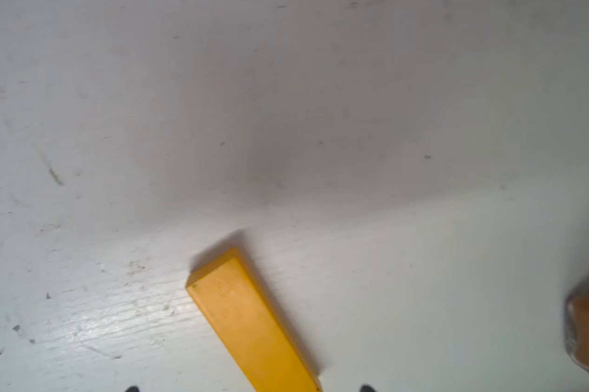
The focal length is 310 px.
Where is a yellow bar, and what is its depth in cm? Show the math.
Location: (226, 292)
Endpoints: (229, 353), (281, 322)
Size in pixels = √((281 − 229)² + (353 − 322)²) = 61 px
True size ≈ 3.0 cm
Distance from the camera = focal length × true size / size in pixels = 310 × 3.0 / 61 = 15.2 cm
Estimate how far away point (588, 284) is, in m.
0.175
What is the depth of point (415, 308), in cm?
17.3
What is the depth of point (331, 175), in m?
0.153
